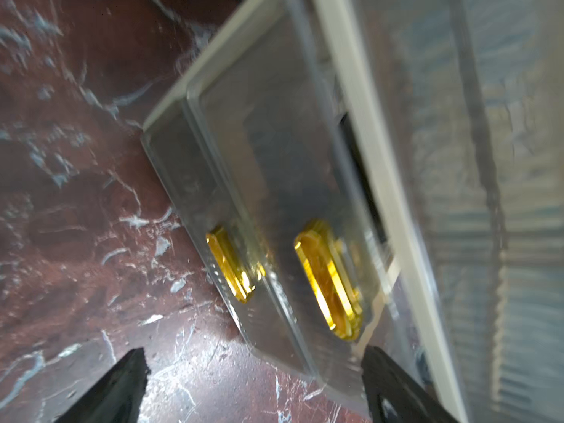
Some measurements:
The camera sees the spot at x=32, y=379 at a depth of 0.126 m.
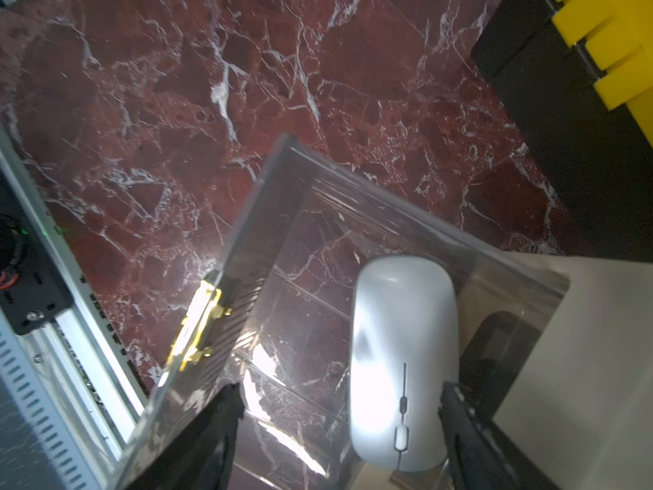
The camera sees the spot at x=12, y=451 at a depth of 0.355 m.
